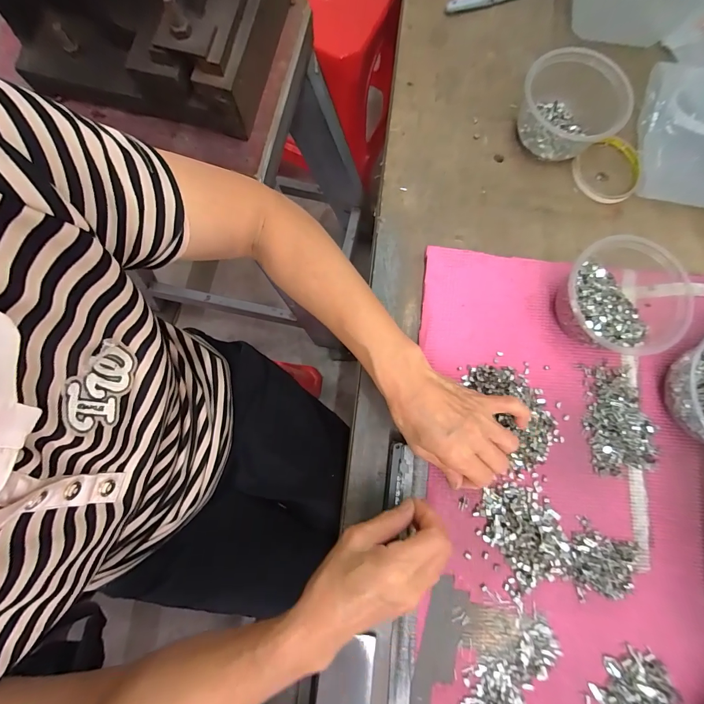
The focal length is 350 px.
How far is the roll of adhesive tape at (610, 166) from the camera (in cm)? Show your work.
Edge pixels: (571, 171), (640, 171)
Physical span ≈ 8.5 cm
Span in the image = 640 - 571 = 69 px
Distance from the camera = focal length * physical span / span in the image = 350 * 8.5 / 69 = 43.1 cm
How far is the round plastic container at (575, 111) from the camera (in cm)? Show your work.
Edge pixels: (519, 105), (634, 105)
Physical span ≈ 13.4 cm
Span in the image = 634 - 519 = 115 px
Distance from the camera = focal length * physical span / span in the image = 350 * 13.4 / 115 = 40.8 cm
